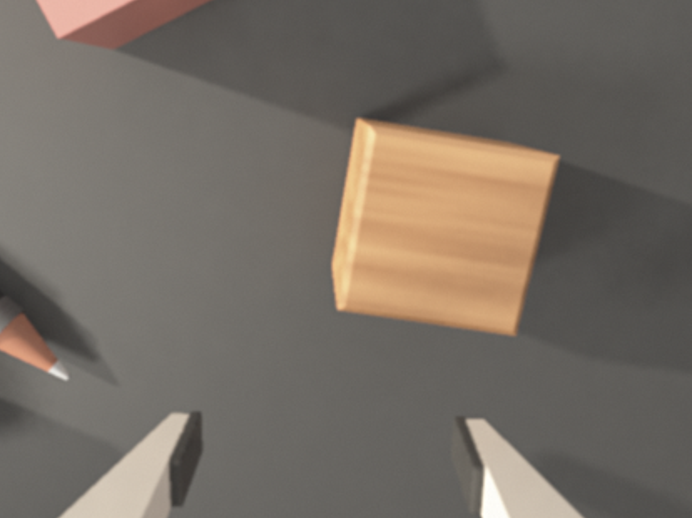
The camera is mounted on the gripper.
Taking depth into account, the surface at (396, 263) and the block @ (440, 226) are 11 millimeters apart.
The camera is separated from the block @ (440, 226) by 127 millimeters.
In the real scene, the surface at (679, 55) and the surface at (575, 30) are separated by 26 millimeters, point to point.
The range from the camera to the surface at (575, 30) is 156 millimeters.
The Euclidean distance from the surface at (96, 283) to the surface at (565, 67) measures 128 millimeters.
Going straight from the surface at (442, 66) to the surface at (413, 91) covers 9 millimeters.
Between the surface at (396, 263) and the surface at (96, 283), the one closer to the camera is the surface at (396, 263).
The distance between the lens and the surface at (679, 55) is 158 millimeters.
